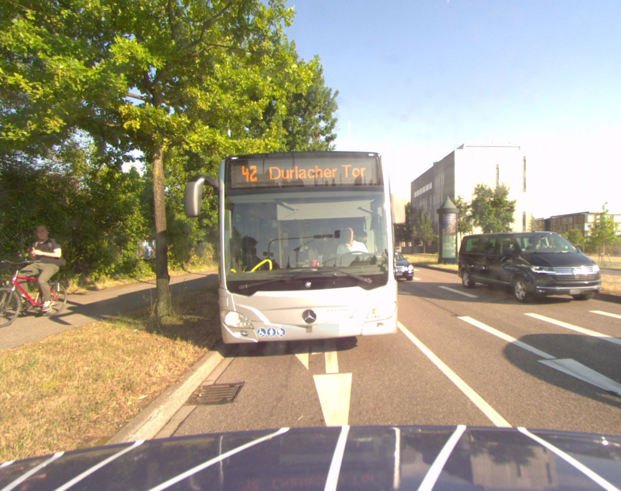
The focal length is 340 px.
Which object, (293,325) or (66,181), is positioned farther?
(66,181)

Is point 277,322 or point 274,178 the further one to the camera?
point 274,178

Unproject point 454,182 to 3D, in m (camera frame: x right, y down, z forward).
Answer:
(32.95, -14.13, 74.42)

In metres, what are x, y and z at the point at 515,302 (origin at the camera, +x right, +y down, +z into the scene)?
(5.81, 1.61, 9.05)

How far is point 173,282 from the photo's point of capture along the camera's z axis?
1612 centimetres

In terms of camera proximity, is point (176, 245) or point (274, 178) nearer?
point (274, 178)

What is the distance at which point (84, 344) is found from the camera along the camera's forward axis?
6092 mm

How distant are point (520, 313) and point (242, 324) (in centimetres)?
683

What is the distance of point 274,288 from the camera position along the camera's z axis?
15.0 feet

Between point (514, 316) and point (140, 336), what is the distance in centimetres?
775

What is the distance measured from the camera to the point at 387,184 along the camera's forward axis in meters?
4.59

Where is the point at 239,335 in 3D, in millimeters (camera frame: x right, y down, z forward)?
(-925, 1222, 4757)

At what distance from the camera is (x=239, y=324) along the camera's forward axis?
4.58 m

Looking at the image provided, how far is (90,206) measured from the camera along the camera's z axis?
12197 millimetres

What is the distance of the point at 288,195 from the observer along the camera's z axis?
15.7 ft

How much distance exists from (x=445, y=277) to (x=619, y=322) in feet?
35.6

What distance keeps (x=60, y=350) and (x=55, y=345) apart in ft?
1.30

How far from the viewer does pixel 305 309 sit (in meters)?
4.50

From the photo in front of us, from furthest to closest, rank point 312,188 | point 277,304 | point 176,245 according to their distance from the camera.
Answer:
point 176,245
point 312,188
point 277,304

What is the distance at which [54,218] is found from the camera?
11.4m

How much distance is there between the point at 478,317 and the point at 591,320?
2302 millimetres

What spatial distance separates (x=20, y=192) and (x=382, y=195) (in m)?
11.0

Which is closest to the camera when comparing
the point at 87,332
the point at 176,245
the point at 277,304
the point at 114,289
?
the point at 277,304
